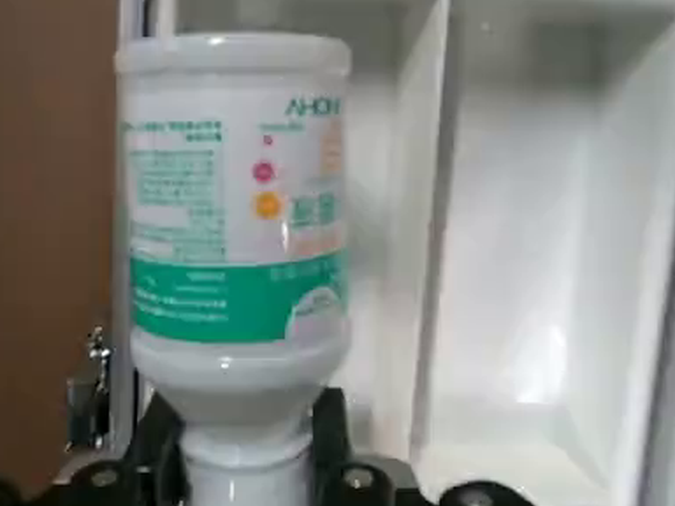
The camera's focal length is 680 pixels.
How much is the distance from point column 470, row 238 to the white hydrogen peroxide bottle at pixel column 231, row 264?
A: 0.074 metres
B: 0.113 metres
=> B
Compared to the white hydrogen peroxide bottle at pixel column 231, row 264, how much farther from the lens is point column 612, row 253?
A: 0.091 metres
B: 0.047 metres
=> A
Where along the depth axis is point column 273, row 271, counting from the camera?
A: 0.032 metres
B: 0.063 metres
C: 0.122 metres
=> C
